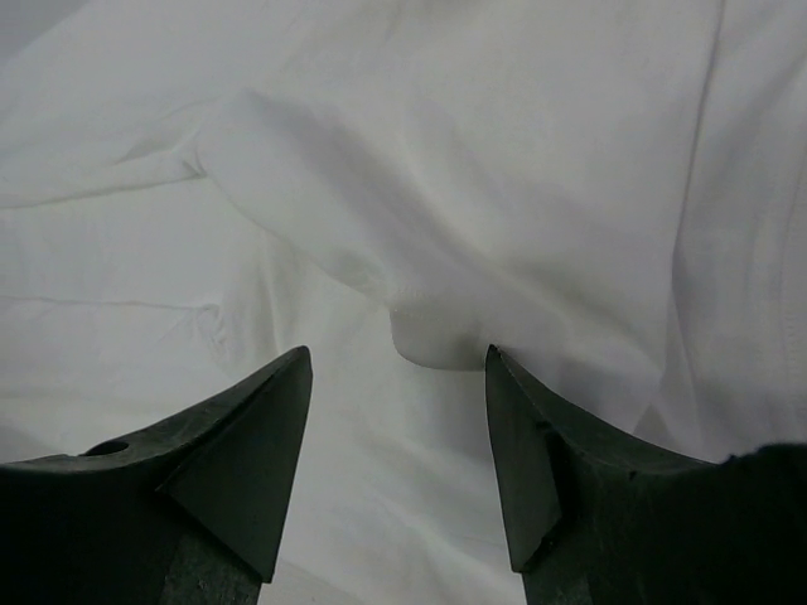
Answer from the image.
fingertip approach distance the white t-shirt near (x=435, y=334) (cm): 2
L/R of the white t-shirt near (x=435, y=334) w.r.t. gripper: right
